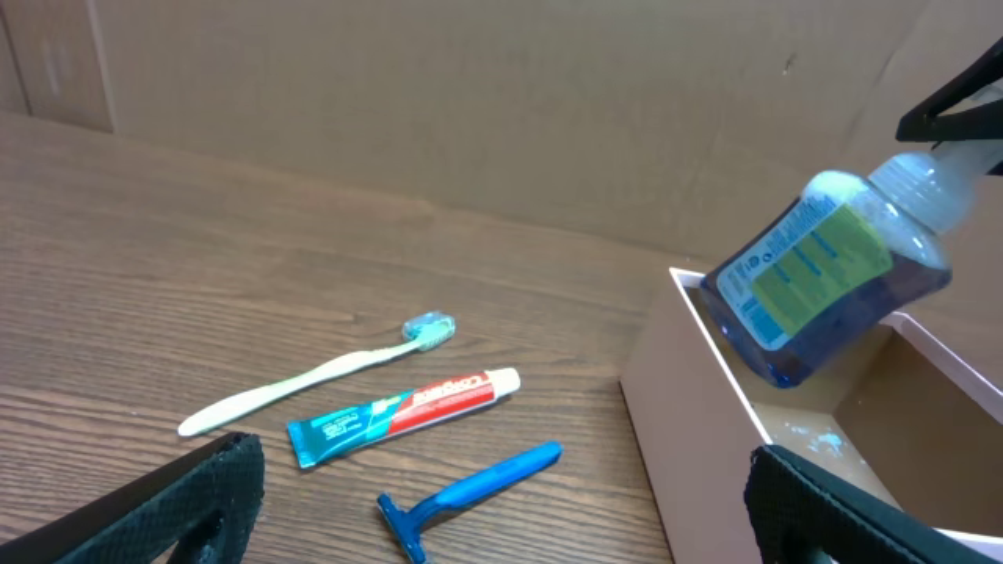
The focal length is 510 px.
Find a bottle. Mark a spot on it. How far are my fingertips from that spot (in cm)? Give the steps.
Where the fingertips would meet: pixel (498, 463), depth ≈ 9.5 cm
Bottle: pixel (848, 257), depth ≈ 24.5 cm
Ahead = object depth - fingertip depth = 24.5 - 9.5 = 15.0 cm
Right of the fingertips ≈ 16.8 cm
Down from the fingertips ≈ -4.6 cm
Distance = √(ahead² + right² + down²) = √(15.0² + 16.8² + (-4.6)²) = 23.0 cm
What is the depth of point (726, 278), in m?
0.295
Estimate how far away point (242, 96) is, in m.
0.546
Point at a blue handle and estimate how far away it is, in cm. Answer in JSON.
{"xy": [521, 467], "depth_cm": 29.0}
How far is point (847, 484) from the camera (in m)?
0.074
